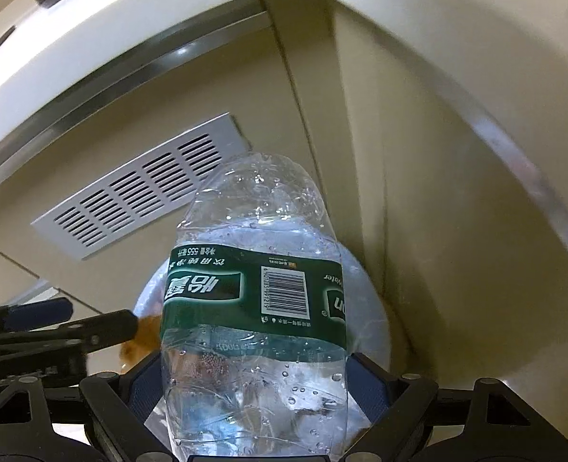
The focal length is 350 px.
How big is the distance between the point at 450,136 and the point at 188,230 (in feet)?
0.46

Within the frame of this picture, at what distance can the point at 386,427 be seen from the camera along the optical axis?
65mm

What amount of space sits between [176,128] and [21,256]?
23.7cm

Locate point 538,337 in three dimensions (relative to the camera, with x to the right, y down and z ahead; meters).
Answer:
(0.124, 0.046, 0.134)

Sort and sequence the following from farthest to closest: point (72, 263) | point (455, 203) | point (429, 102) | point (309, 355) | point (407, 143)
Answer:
point (72, 263) > point (407, 143) > point (455, 203) > point (429, 102) > point (309, 355)

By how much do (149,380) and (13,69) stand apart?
236 mm

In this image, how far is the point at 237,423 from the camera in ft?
0.37

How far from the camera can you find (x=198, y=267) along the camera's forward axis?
0.486 ft

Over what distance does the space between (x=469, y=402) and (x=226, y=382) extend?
8.3cm

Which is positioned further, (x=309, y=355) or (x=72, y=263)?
(x=72, y=263)

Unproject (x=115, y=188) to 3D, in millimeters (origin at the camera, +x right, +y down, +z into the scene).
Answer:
(-161, -44, 314)

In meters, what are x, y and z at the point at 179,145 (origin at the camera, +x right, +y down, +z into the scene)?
(-0.092, -0.079, 0.305)

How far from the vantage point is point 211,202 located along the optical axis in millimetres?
173

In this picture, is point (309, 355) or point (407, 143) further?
point (407, 143)

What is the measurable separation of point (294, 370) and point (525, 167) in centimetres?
11.8

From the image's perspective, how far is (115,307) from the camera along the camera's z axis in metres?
0.47

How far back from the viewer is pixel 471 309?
0.21 metres

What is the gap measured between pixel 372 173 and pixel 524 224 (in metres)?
0.23

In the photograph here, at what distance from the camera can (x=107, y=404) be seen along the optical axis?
70 mm

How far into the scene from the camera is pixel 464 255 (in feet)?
0.66

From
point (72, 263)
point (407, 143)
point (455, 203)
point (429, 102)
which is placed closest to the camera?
point (429, 102)

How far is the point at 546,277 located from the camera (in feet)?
0.39

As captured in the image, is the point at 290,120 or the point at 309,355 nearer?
the point at 309,355
